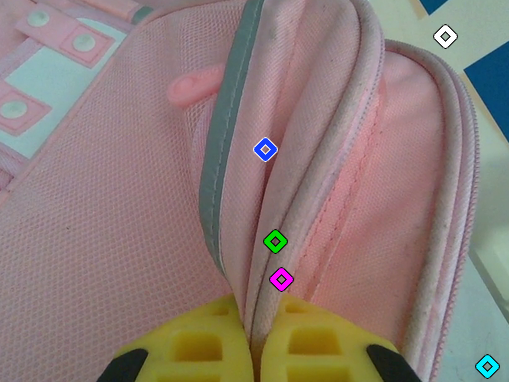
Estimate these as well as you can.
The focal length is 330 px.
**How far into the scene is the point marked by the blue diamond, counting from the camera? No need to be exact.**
10 cm

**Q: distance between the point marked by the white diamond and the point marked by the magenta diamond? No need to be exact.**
64 cm

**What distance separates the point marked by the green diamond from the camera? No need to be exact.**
8 cm

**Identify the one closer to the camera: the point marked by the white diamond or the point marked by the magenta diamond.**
the point marked by the magenta diamond

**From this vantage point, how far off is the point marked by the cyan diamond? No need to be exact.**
51 cm

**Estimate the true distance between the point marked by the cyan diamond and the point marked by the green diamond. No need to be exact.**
61 cm

